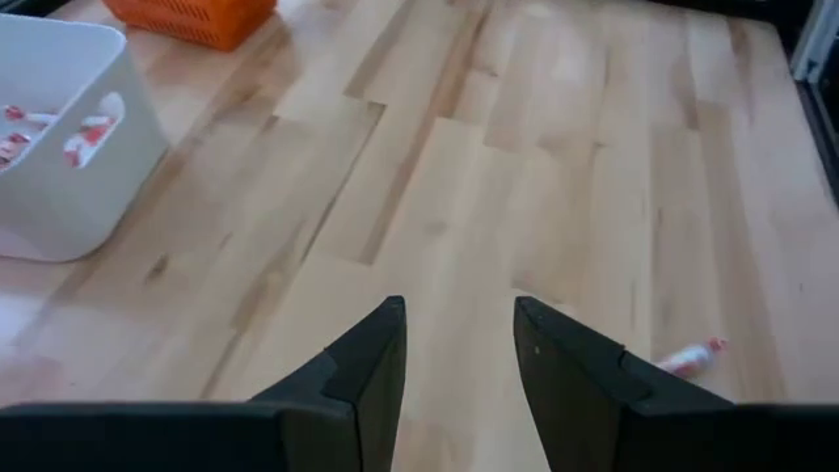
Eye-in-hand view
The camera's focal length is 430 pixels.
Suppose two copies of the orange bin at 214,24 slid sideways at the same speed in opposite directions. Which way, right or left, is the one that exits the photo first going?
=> left
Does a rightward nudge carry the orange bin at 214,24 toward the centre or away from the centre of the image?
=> toward the centre
